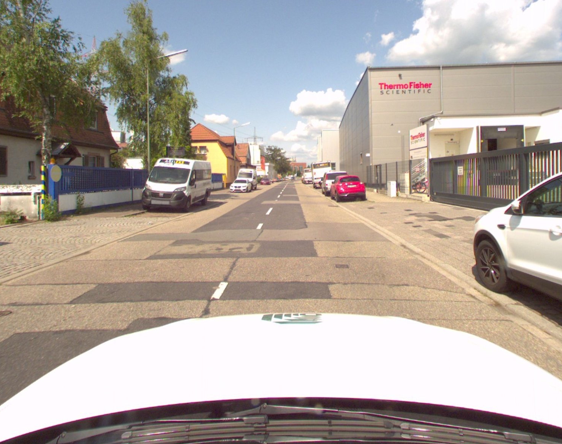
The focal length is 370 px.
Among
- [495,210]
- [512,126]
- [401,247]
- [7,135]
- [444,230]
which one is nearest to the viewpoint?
[495,210]

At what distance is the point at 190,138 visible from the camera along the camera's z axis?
43628 millimetres

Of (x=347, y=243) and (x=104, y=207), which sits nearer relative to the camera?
(x=347, y=243)

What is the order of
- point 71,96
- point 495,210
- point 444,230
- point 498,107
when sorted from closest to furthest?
point 495,210 → point 444,230 → point 71,96 → point 498,107

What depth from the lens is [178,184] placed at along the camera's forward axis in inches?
646

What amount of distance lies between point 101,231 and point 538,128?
101ft

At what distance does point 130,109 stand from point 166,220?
1310cm

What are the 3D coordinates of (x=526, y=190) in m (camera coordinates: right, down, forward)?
(2.83, -0.36, 4.16)

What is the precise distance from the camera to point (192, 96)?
22.1 metres

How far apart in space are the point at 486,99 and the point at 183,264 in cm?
3191

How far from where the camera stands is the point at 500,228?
4.58 m

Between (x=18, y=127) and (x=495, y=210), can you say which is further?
(x=18, y=127)

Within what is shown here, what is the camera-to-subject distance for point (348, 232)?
9.92 meters

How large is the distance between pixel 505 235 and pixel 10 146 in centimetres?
2007

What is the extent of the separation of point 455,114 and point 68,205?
26.2 m

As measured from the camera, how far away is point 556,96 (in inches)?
1146

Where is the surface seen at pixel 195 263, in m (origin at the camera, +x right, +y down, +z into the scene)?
(-1.50, 0.69, 6.63)

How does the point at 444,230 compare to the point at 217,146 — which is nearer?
the point at 444,230

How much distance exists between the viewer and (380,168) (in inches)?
1049

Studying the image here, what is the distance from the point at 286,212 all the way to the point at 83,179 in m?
8.53

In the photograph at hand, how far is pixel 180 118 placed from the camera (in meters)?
21.2

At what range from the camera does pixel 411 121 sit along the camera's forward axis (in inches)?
1202

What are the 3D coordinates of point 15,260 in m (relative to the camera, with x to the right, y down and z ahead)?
(-5.00, 0.68, 7.17)
